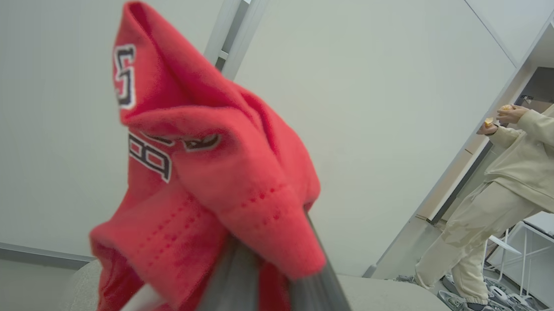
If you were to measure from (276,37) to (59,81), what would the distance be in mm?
502

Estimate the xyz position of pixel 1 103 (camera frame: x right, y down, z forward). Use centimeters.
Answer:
(-58.9, -11.2, 46.9)

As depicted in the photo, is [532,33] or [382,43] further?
[532,33]

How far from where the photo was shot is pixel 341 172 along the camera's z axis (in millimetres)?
861

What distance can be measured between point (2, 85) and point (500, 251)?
393.8 centimetres

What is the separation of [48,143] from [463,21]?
1.21 m

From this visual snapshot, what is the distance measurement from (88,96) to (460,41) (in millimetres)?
1082

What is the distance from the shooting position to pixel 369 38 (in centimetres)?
69.9

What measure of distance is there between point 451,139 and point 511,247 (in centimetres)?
263.0

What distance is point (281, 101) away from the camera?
27.05 inches

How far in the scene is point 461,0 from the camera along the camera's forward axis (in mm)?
749

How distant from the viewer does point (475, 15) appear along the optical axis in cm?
78.9

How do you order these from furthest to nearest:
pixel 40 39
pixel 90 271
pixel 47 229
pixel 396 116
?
pixel 396 116
pixel 47 229
pixel 40 39
pixel 90 271

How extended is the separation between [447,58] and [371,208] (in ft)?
1.92

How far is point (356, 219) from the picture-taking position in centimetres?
98.8

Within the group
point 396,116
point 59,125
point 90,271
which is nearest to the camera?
point 90,271

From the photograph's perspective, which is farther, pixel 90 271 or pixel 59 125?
pixel 59 125

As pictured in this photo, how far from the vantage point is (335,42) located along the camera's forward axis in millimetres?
672

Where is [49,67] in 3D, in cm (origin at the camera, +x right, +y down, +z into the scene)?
(-47.9, -18.6, 47.9)

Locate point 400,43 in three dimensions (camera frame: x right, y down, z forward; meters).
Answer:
(0.363, -0.330, 0.738)

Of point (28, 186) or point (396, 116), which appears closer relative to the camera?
point (28, 186)

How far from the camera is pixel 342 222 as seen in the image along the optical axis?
3.174 feet

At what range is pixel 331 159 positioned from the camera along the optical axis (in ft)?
2.71
